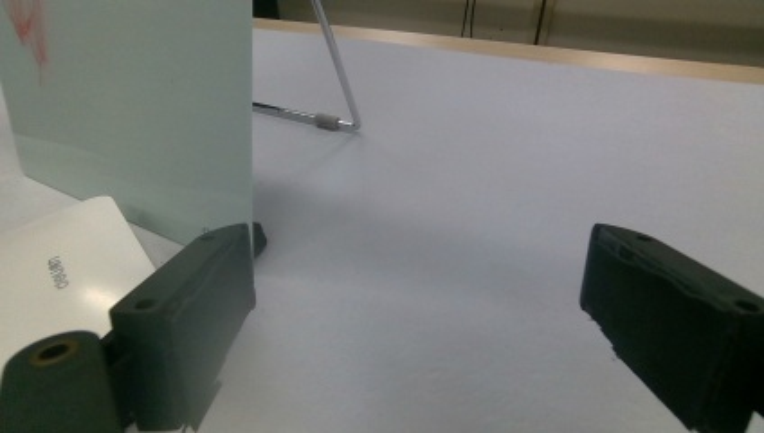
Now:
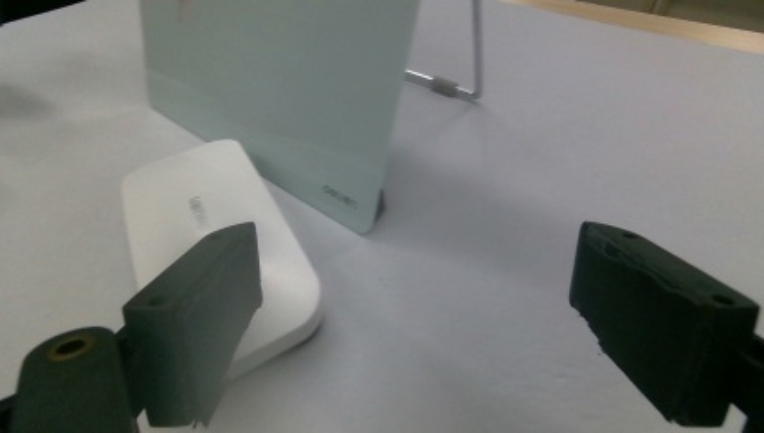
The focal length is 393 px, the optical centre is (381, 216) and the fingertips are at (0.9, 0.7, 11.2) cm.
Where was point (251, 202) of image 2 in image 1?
[117, 254]
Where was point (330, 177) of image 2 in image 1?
[203, 216]
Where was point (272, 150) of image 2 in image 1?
[147, 199]
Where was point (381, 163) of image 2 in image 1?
[245, 193]
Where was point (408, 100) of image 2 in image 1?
[290, 137]
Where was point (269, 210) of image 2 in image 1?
[139, 259]
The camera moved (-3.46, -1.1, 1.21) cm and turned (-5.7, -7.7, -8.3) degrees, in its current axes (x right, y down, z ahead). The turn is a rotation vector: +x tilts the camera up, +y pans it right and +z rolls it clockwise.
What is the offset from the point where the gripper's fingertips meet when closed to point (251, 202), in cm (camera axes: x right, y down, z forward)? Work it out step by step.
Match in image 1: (117, 254)
Lens distortion: small
Without the rotation = (117, 254) rotated by (5.7, 7.7, 8.3) degrees = (188, 182)
Parallax in x = 188 - 251 = -63 px
Pixels from centre = 188 - 381 = -193 px
Depth = (focal length * move right - pixels from centre * move ahead) / parallax = (393 * (-3.46) - (-193) * 1.21) / (-63) = (-1359.78 - (-233.53)) / (-63) = -1126.25 / (-63) = 17.9 cm
Right of the camera = (x - centre x) * depth / focal length = (251 - 381) * 17.9 / 393 = -5.9 cm
Down from the camera = (y - centre y) * depth / focal length = (202 - 216) * 17.9 / 393 = -0.6 cm
Offset = (right, down, depth) - fingertips = (-5.9, -0.6, 17.9) - (0.9, 0.7, 11.2) = (-6.8, -1.3, 6.7) cm
Would the fingertips close on that exact spot? no
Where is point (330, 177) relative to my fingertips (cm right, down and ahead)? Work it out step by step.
Match in image 1: (203, 216)
Lens distortion: small
Without the rotation = (203, 216) rotated by (5.7, 7.7, 8.3) degrees = (267, 157)
Parallax in x = 267 - 330 = -63 px
Pixels from centre = 267 - 381 = -114 px
Depth = (focal length * move right - pixels from centre * move ahead) / parallax = (393 * (-3.46) - (-114) * 1.21) / (-63) = (-1359.78 - (-137.94)) / (-63) = -1221.84 / (-63) = 19.4 cm
Right of the camera = (x - centre x) * depth / focal length = (330 - 381) * 19.4 / 393 = -2.5 cm
Down from the camera = (y - centre y) * depth / focal length = (177 - 216) * 19.4 / 393 = -1.9 cm
Offset = (right, down, depth) - fingertips = (-2.5, -1.9, 19.4) - (0.9, 0.7, 11.2) = (-3.4, -2.6, 8.2) cm
Would the fingertips close on that exact spot? no
